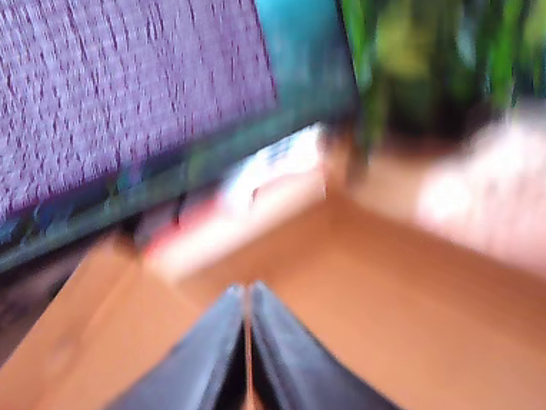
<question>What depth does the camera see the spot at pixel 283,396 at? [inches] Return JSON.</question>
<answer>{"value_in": 3.6}</answer>
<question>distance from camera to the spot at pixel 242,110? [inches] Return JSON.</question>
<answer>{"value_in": 25.2}</answer>
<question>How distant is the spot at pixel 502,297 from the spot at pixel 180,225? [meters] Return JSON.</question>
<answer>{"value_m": 0.289}</answer>
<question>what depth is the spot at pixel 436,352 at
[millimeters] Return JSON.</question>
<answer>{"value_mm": 542}</answer>
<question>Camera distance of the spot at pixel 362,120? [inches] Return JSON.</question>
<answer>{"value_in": 32.2}</answer>
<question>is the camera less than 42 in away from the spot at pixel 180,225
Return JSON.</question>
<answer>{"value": true}</answer>
